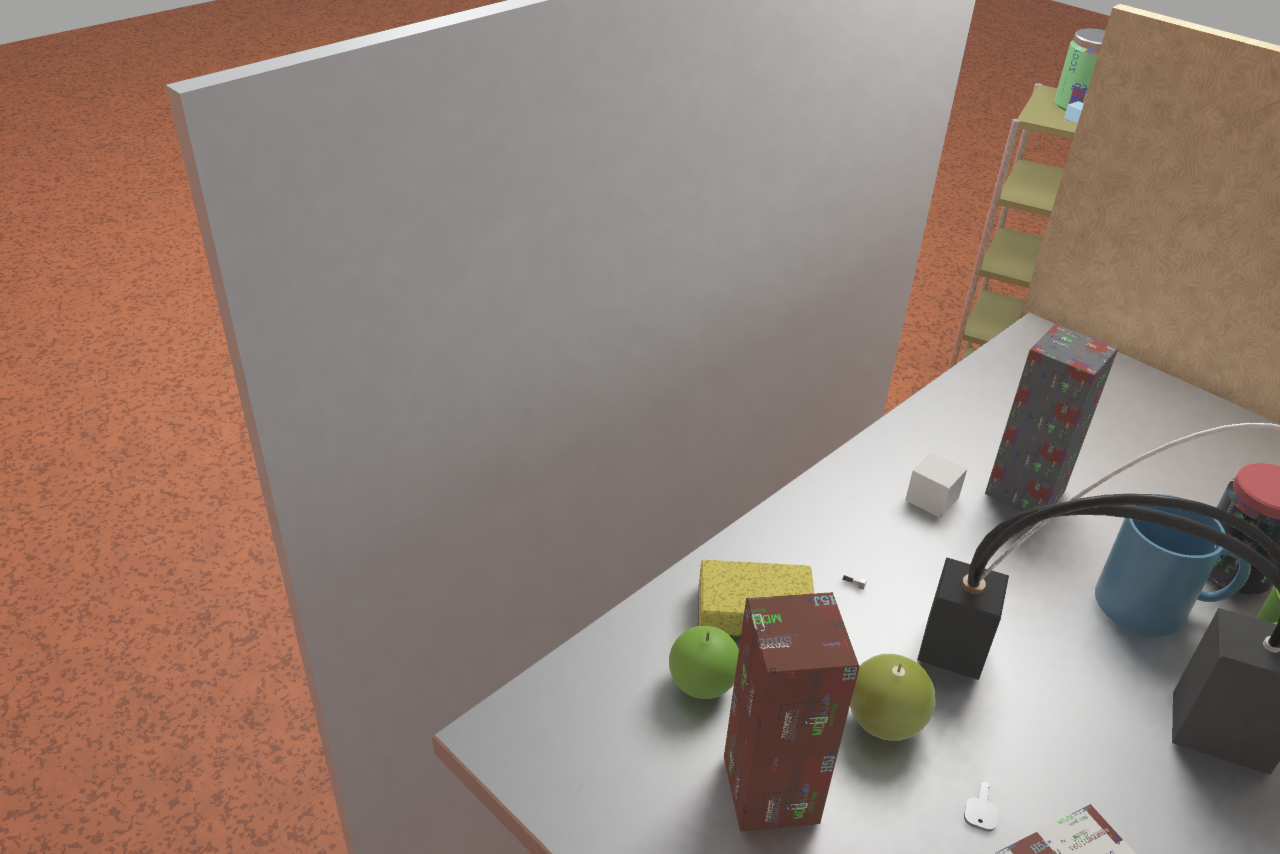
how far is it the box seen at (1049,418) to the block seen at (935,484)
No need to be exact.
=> They're about 13 cm apart.
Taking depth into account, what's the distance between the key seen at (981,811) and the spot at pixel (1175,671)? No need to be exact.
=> Looks like 27 cm.
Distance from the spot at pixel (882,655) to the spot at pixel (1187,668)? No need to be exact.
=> My estimate is 28 cm.
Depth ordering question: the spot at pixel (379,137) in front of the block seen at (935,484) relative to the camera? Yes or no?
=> Yes.
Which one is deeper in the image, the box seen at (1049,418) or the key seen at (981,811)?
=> The box, I'd say.
